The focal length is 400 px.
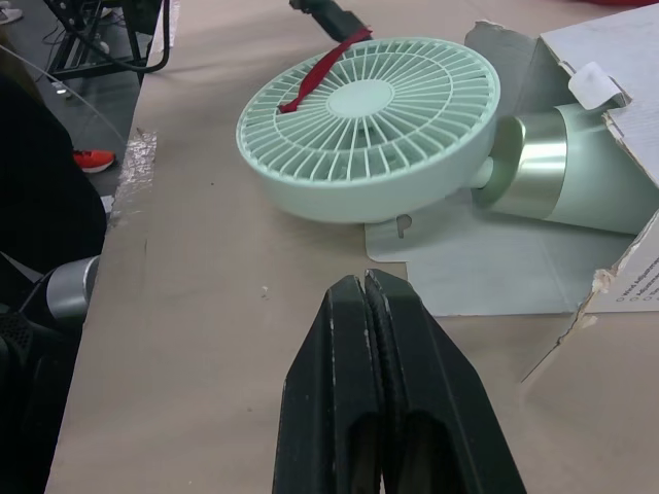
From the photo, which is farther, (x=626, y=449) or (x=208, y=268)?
(x=208, y=268)

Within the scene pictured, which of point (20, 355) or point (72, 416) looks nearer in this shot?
point (72, 416)

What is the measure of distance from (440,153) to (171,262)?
0.563ft

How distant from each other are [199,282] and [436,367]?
199 millimetres

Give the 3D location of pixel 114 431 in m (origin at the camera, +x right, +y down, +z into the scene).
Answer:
(-0.100, 0.086, 0.185)

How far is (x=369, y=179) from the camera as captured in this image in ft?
0.57

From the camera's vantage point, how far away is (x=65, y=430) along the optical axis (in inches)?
7.37

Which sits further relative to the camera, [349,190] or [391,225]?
[391,225]

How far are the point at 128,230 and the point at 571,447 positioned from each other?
277mm

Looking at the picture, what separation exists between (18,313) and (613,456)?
0.38 m

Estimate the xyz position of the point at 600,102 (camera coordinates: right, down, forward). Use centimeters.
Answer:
(12.3, -6.6, 18.4)

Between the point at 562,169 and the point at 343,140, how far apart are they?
4.24 inches

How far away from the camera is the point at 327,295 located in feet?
0.26

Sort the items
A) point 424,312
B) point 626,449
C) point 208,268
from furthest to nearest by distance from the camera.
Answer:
point 208,268 → point 626,449 → point 424,312

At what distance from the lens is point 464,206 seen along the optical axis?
260 millimetres

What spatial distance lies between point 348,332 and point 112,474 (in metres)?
0.17

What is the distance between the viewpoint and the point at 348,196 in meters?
0.18

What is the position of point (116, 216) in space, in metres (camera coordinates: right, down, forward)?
(-0.149, -0.021, 0.279)

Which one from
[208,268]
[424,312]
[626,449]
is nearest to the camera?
[424,312]

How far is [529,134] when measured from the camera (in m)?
0.20

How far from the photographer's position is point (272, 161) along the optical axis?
200mm

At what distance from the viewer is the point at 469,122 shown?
18.4 centimetres

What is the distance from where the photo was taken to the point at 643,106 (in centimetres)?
17.8
